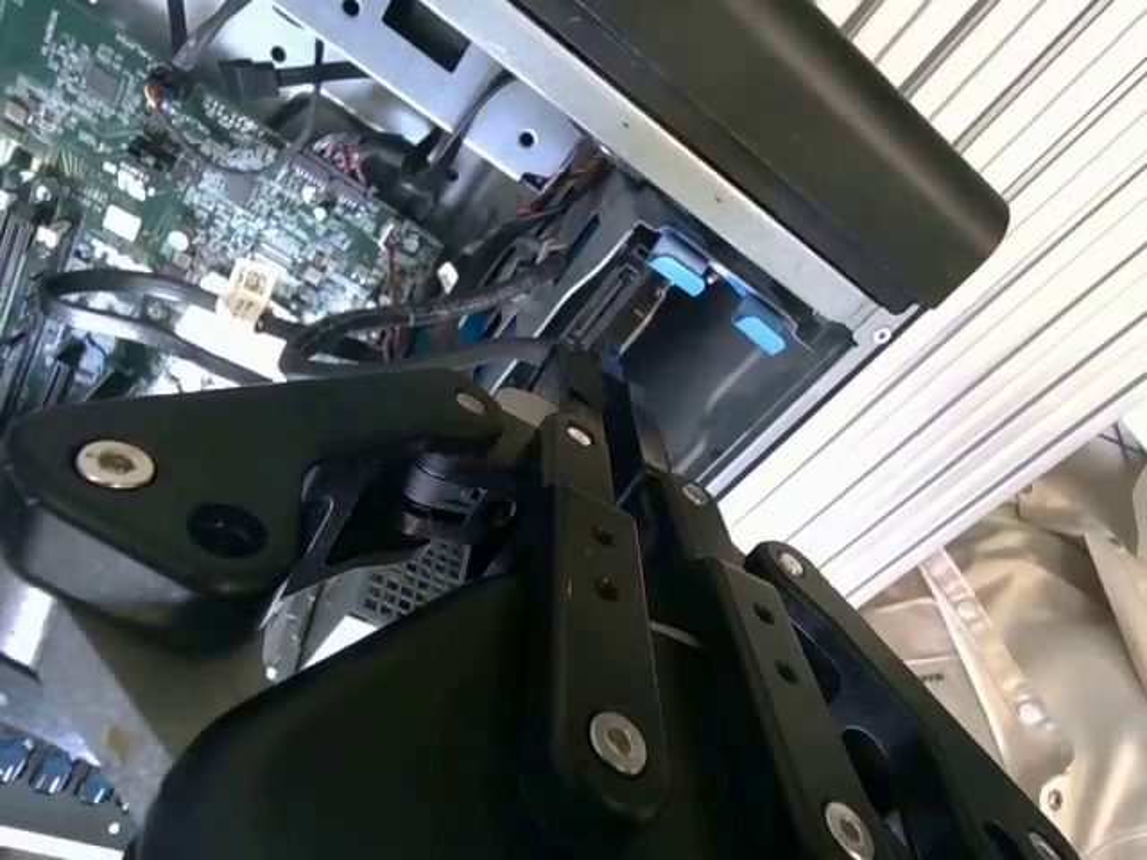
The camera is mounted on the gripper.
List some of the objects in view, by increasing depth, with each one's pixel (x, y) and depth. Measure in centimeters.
- black cable: [54, 292], 18.5 cm
- black cable: [176, 291], 20.6 cm
- black cable: [443, 158], 22.4 cm
- black cable: [339, 70], 26.5 cm
- black cable: [194, 47], 28.0 cm
- green circuit board: [90, 176], 29.7 cm
- beige fabric: [1031, 631], 64.6 cm

